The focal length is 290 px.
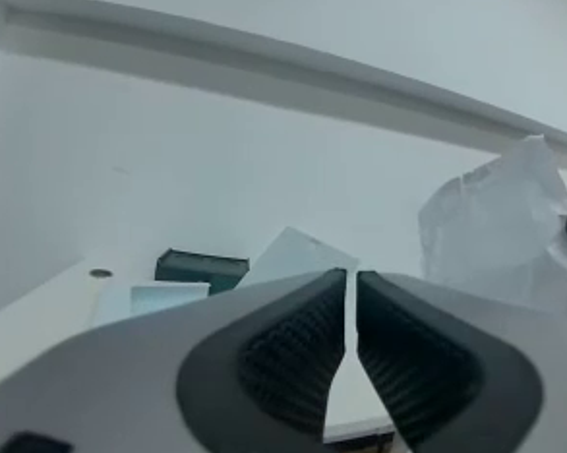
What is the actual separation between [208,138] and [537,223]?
0.858m

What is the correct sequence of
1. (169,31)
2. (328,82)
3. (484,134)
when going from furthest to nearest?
(484,134)
(328,82)
(169,31)

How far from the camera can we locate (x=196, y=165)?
0.890m

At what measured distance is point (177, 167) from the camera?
0.883m

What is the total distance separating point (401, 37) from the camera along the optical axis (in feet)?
2.489

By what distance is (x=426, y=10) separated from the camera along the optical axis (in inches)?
29.66

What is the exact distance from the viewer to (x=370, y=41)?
74.5 cm

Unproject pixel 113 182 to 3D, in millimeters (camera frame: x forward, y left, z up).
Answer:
(863, 518, 105)

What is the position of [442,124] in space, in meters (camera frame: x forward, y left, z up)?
(0.996, -0.628, 0.381)

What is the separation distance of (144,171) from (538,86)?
1.642 metres

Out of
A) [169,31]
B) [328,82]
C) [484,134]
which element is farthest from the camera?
[484,134]

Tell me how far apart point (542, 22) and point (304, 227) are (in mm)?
1584

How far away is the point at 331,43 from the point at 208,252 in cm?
74.2

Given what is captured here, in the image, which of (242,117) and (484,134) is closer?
(242,117)

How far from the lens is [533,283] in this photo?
0.213 metres

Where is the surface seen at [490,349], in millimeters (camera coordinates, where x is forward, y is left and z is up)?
(60, -46, -32)

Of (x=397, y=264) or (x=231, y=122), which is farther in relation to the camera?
(x=397, y=264)

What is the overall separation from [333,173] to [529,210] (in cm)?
76.5

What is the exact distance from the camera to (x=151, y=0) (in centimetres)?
63.0

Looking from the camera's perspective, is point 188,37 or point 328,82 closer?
point 188,37

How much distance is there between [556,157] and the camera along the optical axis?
1156 millimetres

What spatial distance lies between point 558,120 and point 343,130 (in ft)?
3.657

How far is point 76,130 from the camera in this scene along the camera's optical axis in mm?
814
